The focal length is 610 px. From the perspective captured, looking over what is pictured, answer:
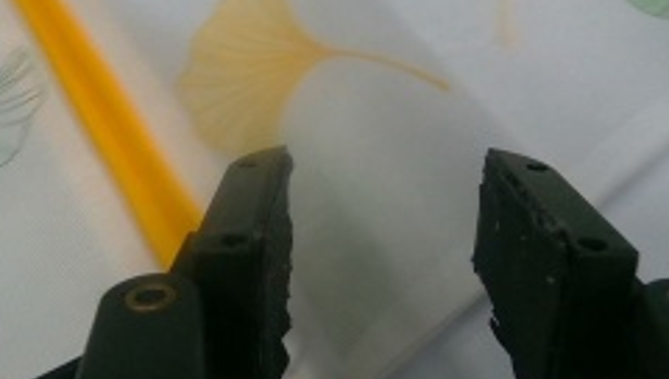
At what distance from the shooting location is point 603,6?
0.154 m

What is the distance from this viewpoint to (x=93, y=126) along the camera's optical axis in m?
0.140

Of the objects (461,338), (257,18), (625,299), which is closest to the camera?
(625,299)

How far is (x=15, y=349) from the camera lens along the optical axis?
0.124m

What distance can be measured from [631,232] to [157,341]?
11.1 cm

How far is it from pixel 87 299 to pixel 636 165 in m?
0.126

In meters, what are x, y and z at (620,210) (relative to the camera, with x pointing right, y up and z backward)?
(0.064, -0.005, -0.137)

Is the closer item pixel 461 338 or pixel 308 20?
pixel 461 338

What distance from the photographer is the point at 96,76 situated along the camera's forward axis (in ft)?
0.473

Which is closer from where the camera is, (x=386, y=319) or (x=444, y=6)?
(x=386, y=319)

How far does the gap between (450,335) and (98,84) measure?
99mm

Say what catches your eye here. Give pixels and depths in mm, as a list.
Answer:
- strip (57, 48): 146 mm

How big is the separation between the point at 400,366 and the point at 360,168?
4.4 centimetres

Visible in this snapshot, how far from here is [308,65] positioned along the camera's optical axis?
0.146m

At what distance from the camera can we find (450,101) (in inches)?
5.68

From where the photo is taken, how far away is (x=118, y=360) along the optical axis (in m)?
0.060

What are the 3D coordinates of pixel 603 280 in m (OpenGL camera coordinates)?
(0.032, -0.011, -0.072)

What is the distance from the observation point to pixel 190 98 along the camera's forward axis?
5.61 inches
